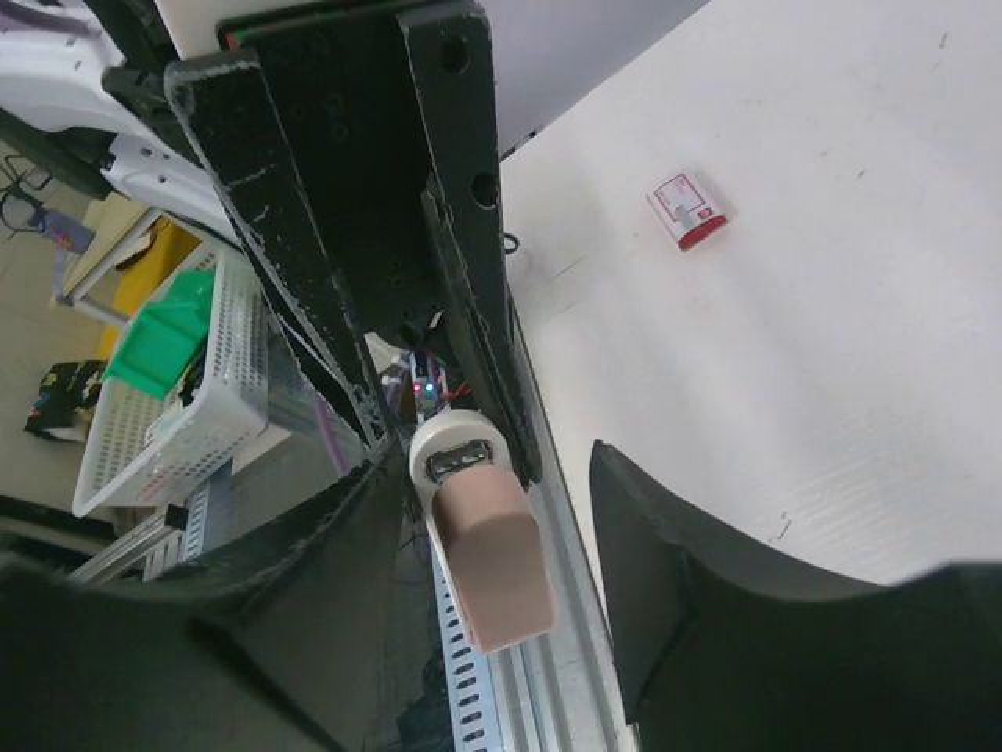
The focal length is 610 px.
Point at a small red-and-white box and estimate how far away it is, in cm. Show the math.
Pixel: (683, 204)
Opposite edges: (665, 224), (708, 193)
Size in pixels = √((708 − 665)² + (224 − 193)²) = 53 px
Actual size ≈ 3.9 cm
Depth = focal length × actual size ÷ size in pixels = 610 × 3.9 ÷ 53 = 44.9 cm
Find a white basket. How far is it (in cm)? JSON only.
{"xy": [122, 473], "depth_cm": 67.0}
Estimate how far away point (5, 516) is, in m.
2.09
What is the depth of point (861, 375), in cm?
35.0
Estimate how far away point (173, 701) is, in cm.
4.9
